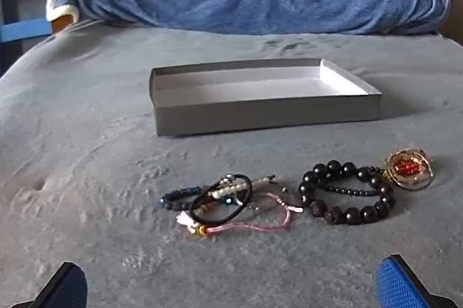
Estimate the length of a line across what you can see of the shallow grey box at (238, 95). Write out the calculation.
Actual size: about 31.6 cm
Edge pixels: (152, 103), (369, 84)
Size in pixels = sqrt((369 - 152)^2 + (103 - 84)^2) = 218 px
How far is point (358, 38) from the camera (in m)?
1.011
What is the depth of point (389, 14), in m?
1.027
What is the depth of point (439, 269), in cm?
22.4
